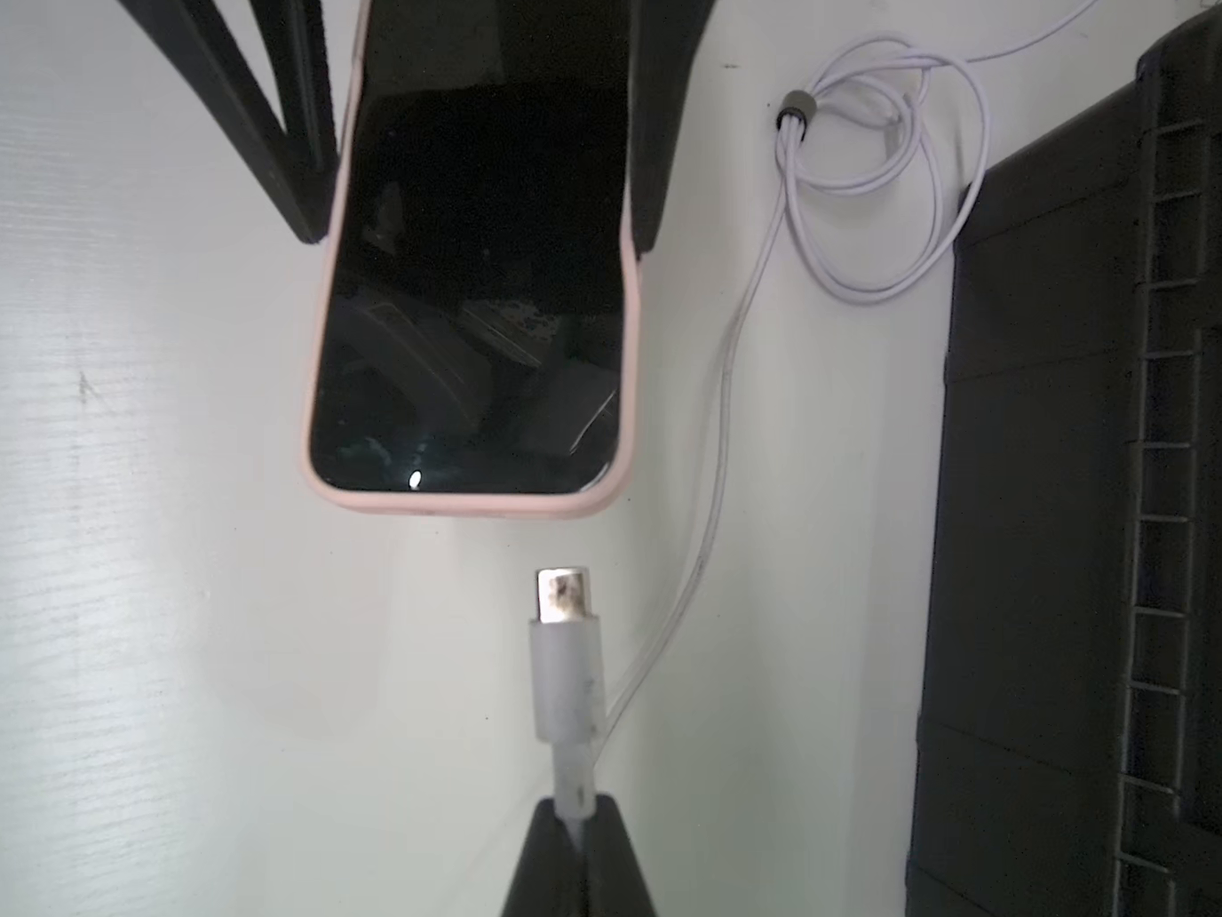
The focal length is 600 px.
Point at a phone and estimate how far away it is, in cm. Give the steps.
Pixel: (473, 367)
Opposite edges: (331, 235), (632, 245)
Size in the image = √((632 − 331)² + (245 − 235)²) = 301 px
Physical size ≈ 7.1 cm
Depth = focal length × physical size ÷ size in the image = 600 × 7.1 ÷ 301 = 14.2 cm
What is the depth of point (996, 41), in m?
0.360
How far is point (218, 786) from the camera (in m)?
0.209
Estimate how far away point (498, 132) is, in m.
0.137
